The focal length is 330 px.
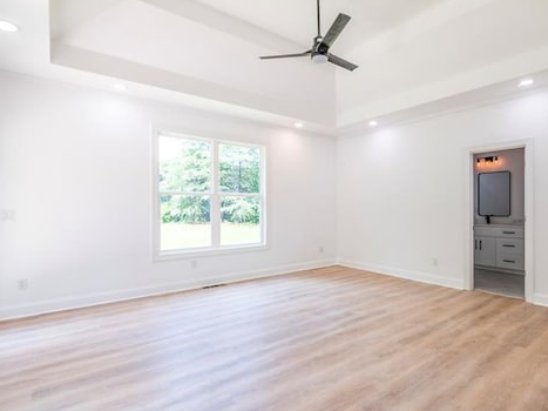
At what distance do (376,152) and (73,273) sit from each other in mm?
4965

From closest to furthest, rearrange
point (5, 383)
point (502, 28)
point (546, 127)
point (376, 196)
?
point (5, 383), point (502, 28), point (546, 127), point (376, 196)

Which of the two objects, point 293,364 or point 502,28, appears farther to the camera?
point 502,28

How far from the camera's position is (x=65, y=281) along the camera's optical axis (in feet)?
13.8

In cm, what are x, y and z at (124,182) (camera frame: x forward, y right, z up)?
(458, -193, 31)

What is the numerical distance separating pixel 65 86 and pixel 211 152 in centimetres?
198

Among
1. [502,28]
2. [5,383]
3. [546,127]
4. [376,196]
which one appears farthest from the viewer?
[376,196]

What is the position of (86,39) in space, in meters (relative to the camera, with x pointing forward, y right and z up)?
(3.61, -1.92, 1.72)

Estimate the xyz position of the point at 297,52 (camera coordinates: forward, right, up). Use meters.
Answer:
(4.23, 0.32, 1.98)

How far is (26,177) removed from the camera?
13.2ft

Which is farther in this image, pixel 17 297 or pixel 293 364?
pixel 17 297

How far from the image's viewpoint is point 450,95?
163 inches

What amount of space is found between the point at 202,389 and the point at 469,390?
5.91ft

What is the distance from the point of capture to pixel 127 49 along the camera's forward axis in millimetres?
3832

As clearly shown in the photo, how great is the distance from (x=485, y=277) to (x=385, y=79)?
3764mm

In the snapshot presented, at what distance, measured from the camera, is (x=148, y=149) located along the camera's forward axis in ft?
15.5

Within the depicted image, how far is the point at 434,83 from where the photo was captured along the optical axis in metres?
4.32

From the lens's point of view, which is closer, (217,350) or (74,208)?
(217,350)

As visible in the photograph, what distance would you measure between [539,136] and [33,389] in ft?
18.2

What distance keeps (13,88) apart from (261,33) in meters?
2.82

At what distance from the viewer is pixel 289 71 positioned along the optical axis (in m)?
4.67

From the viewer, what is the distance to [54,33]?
3403 mm

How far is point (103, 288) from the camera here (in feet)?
14.6
